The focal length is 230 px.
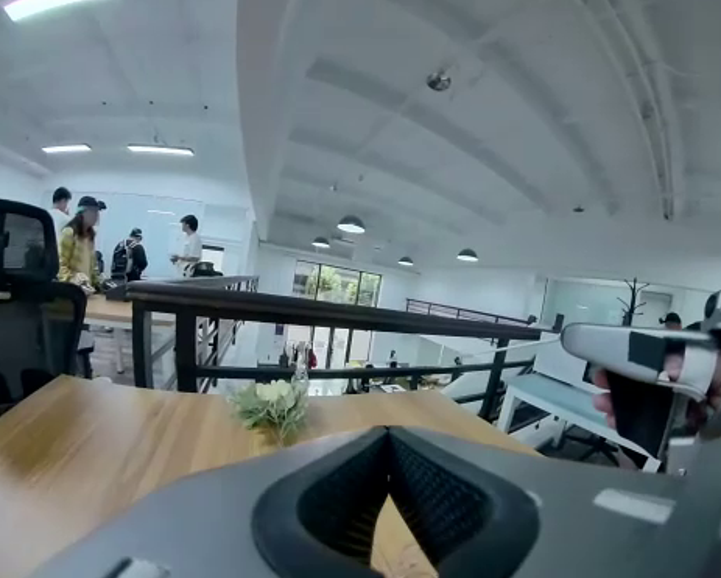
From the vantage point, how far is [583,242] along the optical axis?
3829 millimetres

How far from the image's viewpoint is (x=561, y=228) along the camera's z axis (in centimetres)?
428.5

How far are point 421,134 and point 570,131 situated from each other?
220.8cm

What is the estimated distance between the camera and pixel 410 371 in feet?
3.068

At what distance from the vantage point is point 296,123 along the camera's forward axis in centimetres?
357.0

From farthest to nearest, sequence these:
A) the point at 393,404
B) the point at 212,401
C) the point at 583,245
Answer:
the point at 583,245, the point at 393,404, the point at 212,401

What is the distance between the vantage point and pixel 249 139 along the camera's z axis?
189.6cm

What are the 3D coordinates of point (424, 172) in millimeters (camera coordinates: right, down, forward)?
(1247, -2423, 4496)

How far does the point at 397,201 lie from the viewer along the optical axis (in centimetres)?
591.3

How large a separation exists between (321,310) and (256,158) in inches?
98.31

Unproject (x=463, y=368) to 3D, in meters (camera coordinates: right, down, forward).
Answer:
(0.508, 0.393, 1.049)

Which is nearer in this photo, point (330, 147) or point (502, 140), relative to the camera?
point (502, 140)

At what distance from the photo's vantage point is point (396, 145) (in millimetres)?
3838

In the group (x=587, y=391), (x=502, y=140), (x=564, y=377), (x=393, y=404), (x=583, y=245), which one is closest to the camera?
(x=393, y=404)

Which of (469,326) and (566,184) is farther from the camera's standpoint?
(566,184)

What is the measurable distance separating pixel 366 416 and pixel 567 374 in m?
1.143

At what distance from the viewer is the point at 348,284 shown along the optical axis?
22.724ft

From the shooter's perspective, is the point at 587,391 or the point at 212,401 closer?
the point at 212,401

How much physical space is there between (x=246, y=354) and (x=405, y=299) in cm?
520.7

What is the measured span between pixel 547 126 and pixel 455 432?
3626 millimetres

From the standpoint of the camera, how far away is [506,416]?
0.924 meters

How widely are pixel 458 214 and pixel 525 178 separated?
2.250 metres

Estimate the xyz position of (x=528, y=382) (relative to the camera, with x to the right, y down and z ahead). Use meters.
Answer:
(0.888, 0.487, 0.990)
